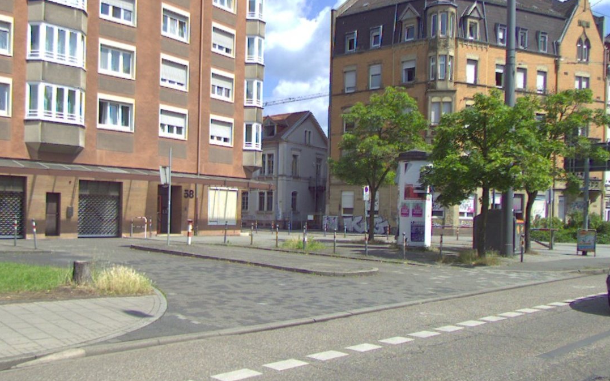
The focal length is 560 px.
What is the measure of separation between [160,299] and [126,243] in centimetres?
1514

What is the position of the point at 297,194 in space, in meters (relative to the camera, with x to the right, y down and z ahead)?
(-0.87, 0.36, 56.01)

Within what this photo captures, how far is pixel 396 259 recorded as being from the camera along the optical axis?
66.5 feet

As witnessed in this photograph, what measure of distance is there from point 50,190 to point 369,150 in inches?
609

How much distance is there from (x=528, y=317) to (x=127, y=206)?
2263cm

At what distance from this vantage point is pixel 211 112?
1312 inches

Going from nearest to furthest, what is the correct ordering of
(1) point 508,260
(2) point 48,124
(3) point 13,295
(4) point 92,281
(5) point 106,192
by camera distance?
(3) point 13,295
(4) point 92,281
(1) point 508,260
(2) point 48,124
(5) point 106,192

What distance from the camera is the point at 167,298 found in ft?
32.4

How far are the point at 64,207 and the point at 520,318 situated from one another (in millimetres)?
22005

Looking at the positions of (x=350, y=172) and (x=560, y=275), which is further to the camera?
(x=350, y=172)

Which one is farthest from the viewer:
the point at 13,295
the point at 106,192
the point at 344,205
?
the point at 344,205

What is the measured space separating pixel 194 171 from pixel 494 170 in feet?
57.6

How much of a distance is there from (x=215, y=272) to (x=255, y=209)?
4109 cm

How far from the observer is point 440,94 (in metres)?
45.9

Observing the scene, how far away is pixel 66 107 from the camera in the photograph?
25264mm

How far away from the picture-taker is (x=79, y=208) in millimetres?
30139

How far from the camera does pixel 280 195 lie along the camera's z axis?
53.9 meters

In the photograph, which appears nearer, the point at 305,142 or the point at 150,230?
the point at 150,230

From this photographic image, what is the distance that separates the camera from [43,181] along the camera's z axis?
2491 cm

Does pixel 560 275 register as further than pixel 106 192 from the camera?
No

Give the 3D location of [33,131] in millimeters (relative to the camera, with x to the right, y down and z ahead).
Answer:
(-12359, -2665, 24178)

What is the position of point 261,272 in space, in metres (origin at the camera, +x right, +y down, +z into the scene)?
(-1.16, 2.08, 14.76)

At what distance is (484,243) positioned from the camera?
20.6m
